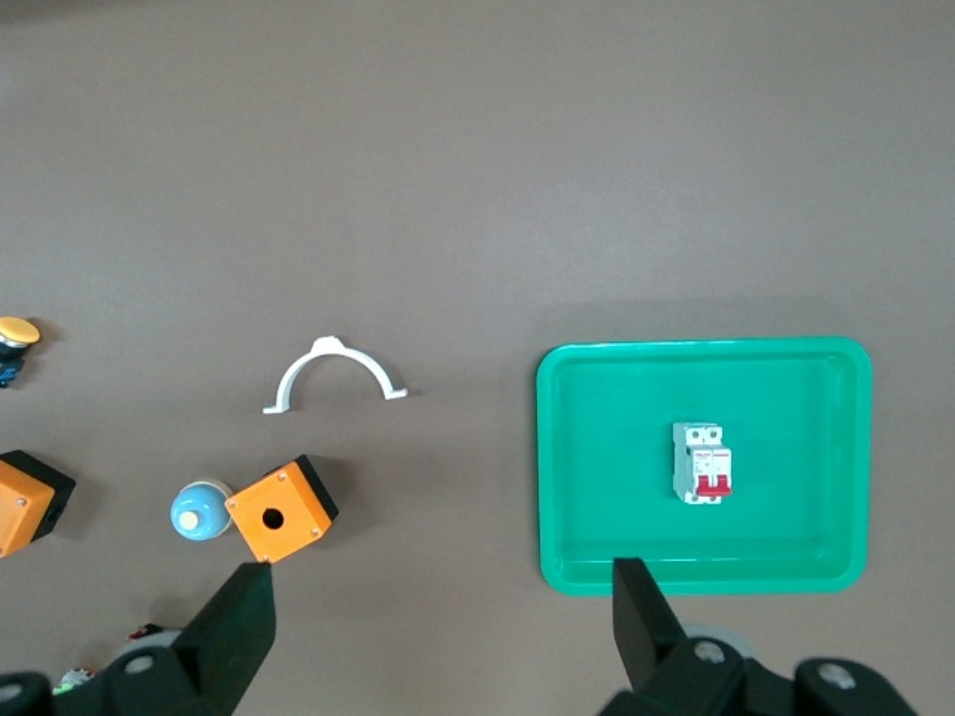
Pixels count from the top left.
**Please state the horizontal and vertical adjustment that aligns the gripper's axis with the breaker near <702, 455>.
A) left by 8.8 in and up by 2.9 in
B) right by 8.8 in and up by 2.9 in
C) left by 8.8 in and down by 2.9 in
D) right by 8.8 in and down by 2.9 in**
D)

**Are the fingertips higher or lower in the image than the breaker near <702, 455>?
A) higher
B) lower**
B)

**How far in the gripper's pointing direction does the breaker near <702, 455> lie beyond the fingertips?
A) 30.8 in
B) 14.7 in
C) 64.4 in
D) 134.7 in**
B)

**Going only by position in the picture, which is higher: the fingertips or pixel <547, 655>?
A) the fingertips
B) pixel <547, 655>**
A)

